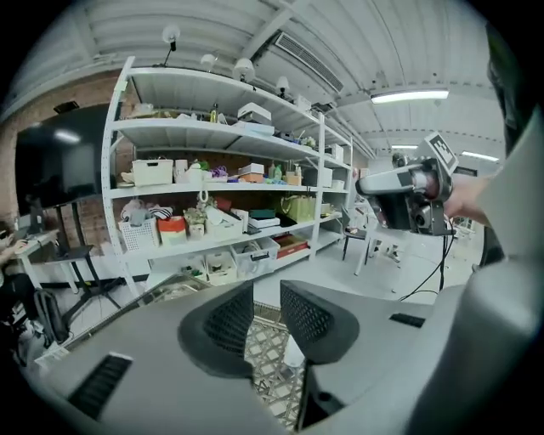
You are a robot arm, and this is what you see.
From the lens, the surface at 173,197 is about 45.6 in away.
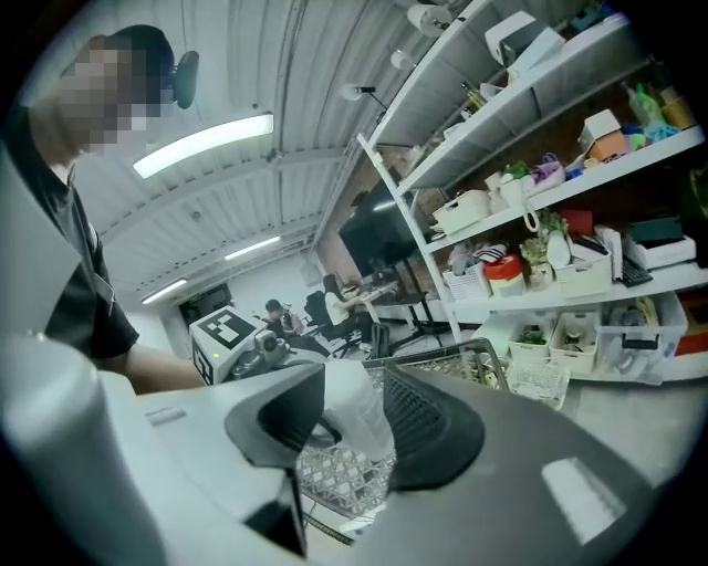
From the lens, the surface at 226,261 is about 140.1 in away.
